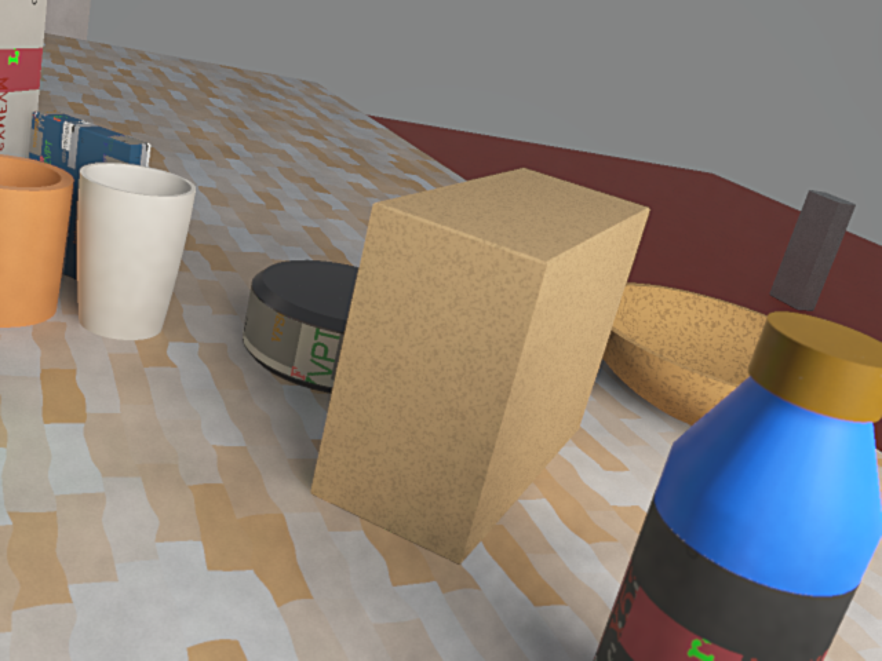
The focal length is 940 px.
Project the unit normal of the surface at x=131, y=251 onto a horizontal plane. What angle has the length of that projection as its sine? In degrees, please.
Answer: ~86°.
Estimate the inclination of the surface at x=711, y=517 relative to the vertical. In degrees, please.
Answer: ~0°.
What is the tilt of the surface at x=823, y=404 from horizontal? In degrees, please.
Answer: ~90°.
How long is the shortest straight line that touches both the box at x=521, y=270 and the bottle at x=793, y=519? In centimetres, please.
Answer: ~6.3 centimeters.
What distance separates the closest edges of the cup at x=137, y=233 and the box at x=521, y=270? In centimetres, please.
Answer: ~11.5 centimeters.
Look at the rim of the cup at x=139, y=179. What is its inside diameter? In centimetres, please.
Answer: ~4.4 centimeters.
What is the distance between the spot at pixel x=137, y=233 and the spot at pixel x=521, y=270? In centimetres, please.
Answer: ~18.7 centimeters.
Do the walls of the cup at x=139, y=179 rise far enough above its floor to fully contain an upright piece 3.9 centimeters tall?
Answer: Yes.
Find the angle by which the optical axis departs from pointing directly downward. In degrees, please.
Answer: ~70°.
